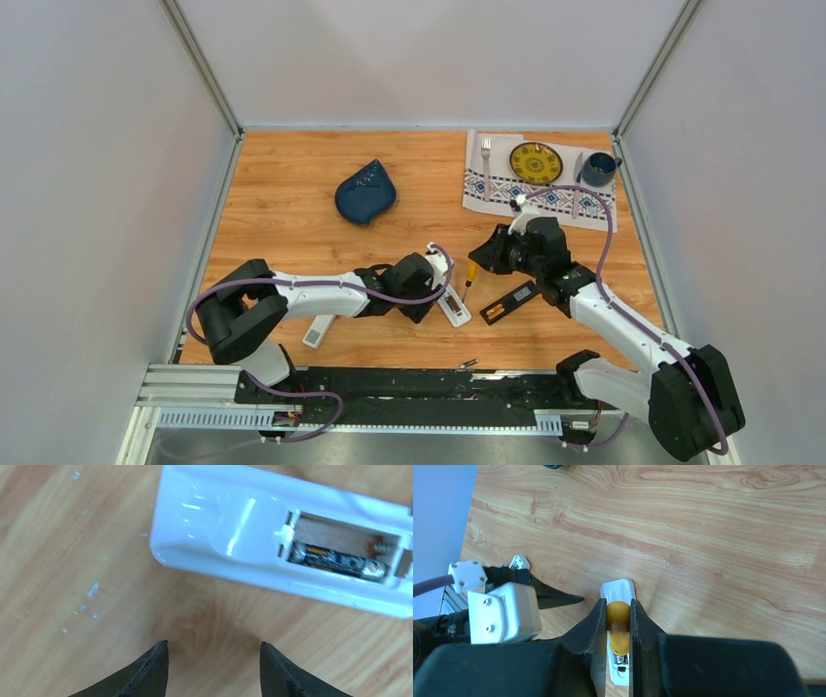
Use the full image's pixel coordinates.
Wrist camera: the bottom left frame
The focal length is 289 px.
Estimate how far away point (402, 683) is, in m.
0.162
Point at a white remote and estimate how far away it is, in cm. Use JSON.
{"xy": [229, 518], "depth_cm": 12.3}
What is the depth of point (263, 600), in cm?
14.8
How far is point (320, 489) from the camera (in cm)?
12.2
